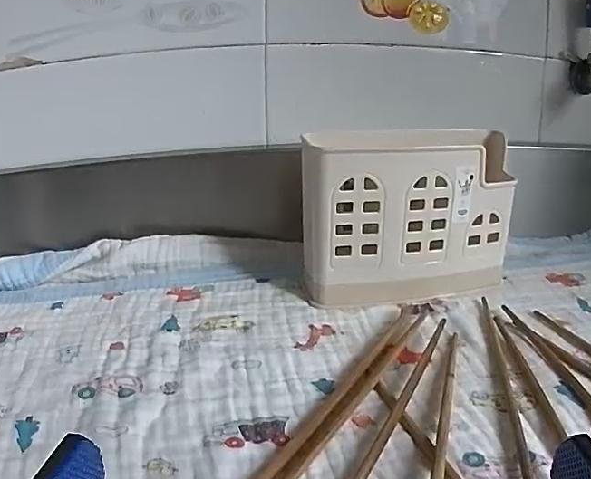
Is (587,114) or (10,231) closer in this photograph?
(10,231)

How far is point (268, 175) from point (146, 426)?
309 millimetres

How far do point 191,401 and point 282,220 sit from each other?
271 millimetres

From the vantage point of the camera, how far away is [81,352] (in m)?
0.418

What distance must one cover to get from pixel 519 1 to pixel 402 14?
0.486 ft

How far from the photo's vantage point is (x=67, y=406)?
35.2 cm

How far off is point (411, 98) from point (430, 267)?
8.31 inches

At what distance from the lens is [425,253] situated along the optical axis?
47.9cm

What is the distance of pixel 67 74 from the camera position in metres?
0.525

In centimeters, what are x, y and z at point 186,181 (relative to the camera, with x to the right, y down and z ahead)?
(-11.1, -6.0, 56.1)

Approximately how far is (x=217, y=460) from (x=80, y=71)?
1.352 feet

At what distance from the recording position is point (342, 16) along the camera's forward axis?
0.550 m

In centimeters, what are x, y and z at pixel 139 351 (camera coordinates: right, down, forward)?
(-12.3, 8.6, 41.8)

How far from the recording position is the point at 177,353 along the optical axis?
0.416 metres

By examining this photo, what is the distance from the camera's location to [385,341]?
1.362ft

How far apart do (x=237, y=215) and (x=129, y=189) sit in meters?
0.117

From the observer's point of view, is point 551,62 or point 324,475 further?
point 551,62

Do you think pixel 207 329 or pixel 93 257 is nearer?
pixel 207 329

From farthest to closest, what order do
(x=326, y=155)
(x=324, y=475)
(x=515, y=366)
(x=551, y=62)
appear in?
(x=551, y=62), (x=326, y=155), (x=515, y=366), (x=324, y=475)

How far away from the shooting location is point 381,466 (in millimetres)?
301

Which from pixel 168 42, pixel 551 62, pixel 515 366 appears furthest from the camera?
pixel 551 62

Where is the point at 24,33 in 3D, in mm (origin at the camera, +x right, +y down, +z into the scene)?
(-279, -215, 501)

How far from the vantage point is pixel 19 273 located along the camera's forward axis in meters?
0.525
